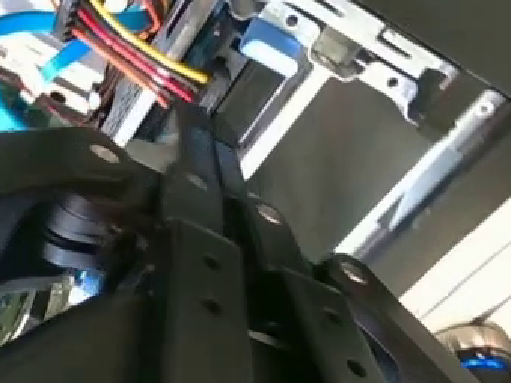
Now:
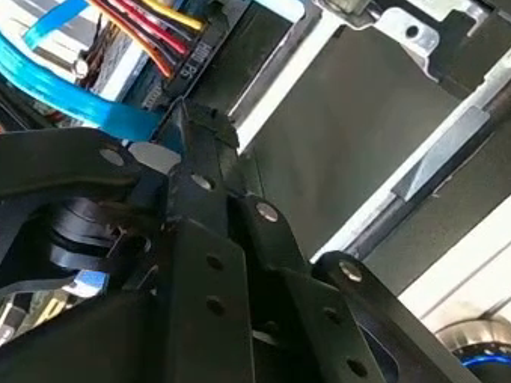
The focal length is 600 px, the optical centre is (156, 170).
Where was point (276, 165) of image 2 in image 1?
[276, 184]
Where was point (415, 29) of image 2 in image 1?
[395, 81]
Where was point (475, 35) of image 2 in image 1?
[447, 88]
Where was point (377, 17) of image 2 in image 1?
[364, 66]
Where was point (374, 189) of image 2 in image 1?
[362, 218]
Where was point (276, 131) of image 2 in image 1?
[276, 152]
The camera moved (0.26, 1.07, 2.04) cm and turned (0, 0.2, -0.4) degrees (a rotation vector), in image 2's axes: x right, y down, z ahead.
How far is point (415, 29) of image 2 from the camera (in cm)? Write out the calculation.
Same point in image 1: (395, 81)
Lens distortion: small
With the camera's turn undone = (395, 81) rotated by (0, -0.2, 0.4) degrees = (393, 83)
Disparity in y = 83 - 29 = 54 px
Pixels from centre = 83 - 170 = -87 px
Depth = (focal length * move down - pixels from centre * move ahead) / disparity = (600 * 1.07 - (-87) * 2.04) / 54 = (642 - (-177.48)) / 54 = 819.48 / 54 = 15.2 cm
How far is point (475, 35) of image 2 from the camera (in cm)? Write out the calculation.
Same point in image 1: (447, 88)
Lens distortion: small
With the camera's turn undone = (447, 88) rotated by (0, -0.2, 0.4) degrees = (445, 90)
Disparity in y = 90 - 35 = 55 px
Pixels from centre = 90 - 170 = -80 px
Depth = (focal length * move down - pixels from centre * move ahead) / disparity = (600 * 1.07 - (-80) * 2.04) / 55 = (642 - (-163.2)) / 55 = 805.2 / 55 = 14.6 cm
